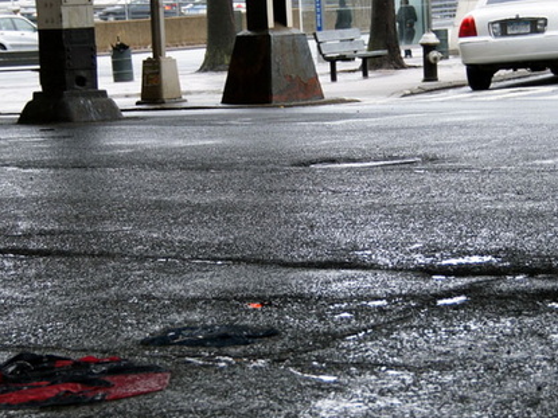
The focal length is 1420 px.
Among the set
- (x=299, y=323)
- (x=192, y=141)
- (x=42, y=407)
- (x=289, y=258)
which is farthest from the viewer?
(x=192, y=141)

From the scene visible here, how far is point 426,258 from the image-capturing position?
5.68 m

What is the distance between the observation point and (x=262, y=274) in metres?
5.50

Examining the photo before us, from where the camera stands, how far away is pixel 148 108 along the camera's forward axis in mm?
21299

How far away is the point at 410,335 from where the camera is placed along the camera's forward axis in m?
4.26

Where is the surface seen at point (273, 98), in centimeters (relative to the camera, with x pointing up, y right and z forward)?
(154, -7, 1985)

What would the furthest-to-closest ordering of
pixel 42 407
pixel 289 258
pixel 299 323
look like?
pixel 289 258 > pixel 299 323 > pixel 42 407

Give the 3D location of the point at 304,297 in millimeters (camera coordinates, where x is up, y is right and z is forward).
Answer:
(-312, 90, 4965)

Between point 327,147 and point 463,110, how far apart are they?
4.70m

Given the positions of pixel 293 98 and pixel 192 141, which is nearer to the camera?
pixel 192 141

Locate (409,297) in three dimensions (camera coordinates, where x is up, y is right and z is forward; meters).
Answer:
(-0.31, 0.45, 4.86)

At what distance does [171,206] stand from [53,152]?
14.8 ft

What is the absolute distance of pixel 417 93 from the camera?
22.8m

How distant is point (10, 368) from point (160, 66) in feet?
59.4

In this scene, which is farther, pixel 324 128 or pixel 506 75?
pixel 506 75

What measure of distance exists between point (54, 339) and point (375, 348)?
1058 millimetres

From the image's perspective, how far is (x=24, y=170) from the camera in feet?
34.7

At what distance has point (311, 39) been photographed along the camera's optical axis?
1583 inches

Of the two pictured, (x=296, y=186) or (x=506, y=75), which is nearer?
(x=296, y=186)

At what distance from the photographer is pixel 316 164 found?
9.88m

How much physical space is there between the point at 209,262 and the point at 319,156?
4.68m

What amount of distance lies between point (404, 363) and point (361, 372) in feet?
0.49

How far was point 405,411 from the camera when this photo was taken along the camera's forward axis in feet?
11.2
